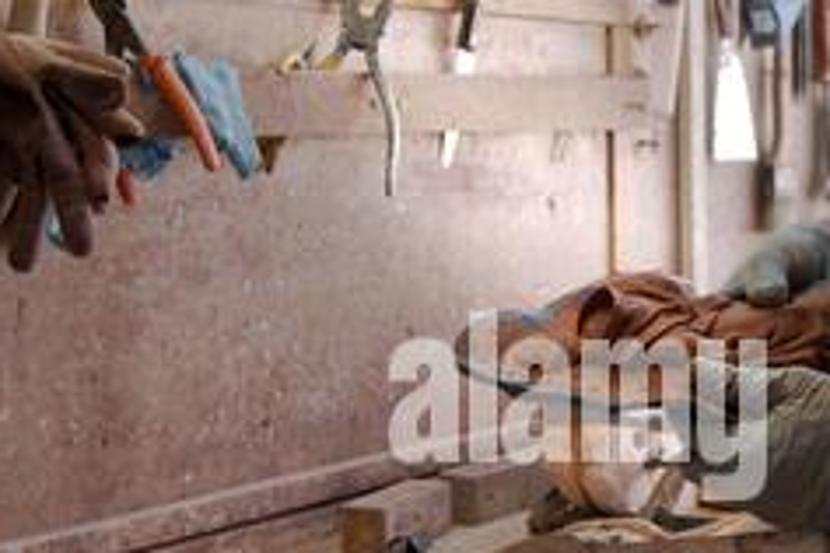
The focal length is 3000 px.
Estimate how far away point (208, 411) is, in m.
3.177
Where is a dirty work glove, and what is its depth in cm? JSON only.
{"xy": [43, 131], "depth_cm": 275.2}
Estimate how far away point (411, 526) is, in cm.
306.7
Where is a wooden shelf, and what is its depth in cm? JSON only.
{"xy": [295, 106], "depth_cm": 311.7}
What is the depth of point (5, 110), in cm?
277.2
